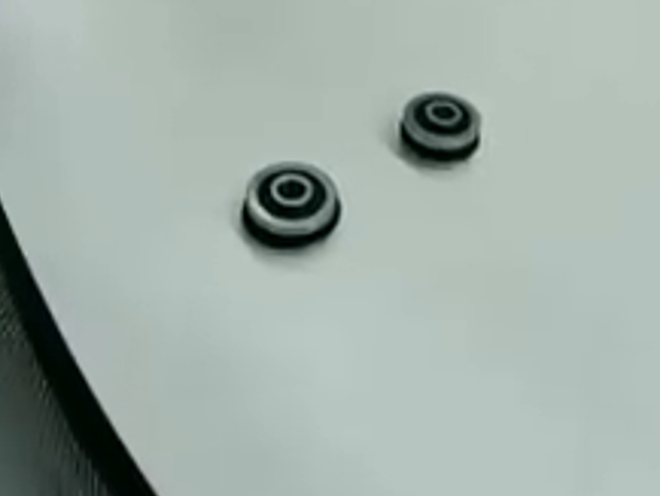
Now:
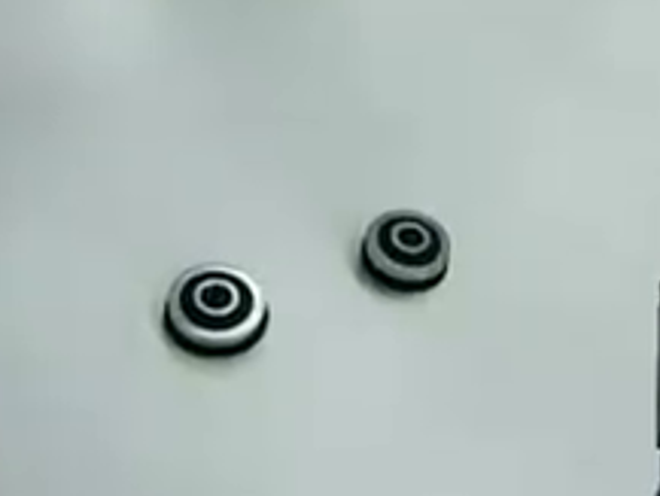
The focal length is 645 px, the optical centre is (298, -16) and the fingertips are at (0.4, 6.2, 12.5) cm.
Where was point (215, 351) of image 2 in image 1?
[297, 240]
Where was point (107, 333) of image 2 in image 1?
[193, 238]
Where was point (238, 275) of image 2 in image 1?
[307, 169]
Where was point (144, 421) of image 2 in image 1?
[249, 316]
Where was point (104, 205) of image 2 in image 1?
[153, 135]
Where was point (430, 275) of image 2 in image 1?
[466, 143]
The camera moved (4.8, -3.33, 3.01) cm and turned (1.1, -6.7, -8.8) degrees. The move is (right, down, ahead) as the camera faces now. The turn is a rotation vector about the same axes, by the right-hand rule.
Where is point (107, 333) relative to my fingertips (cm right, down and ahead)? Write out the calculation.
In image 1: (193, 238)
Lens distortion: too large to triangulate
Depth by eye ≈ 24.0 cm
Right of the camera ≈ -8.2 cm
Down from the camera ≈ 15.0 cm
From the fingertips = (right, down, depth) - fingertips = (-8.2, 15.0, 24.0) - (0.4, 6.2, 12.5) = (-8.6, 8.8, 11.5) cm
Is that point where the fingertips would close? no
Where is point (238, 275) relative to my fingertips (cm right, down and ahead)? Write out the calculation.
In image 1: (307, 169)
Lens distortion: large, but it has little effect on this depth
Without the rotation = (307, 169) rotated by (-1.1, 6.7, 8.8) degrees = (353, 189)
Shift in x = 353 - 238 = 115 px
Pixels from centre = 353 - 298 = 55 px
Depth = (focal length × move right - pixels from centre × move ahead) / shift = (645 × 4.8 - 55 × 3.01) / 115 = (3096 - 165.55) / 115 = 2930.45 / 115 = 25.5 cm
Right of the camera ≈ -2.5 cm
Down from the camera ≈ 12.5 cm
From the fingertips = (right, down, depth) - fingertips = (-2.5, 12.5, 25.5) - (0.4, 6.2, 12.5) = (-2.9, 6.3, 13.0) cm
Is that point where the fingertips would close? no
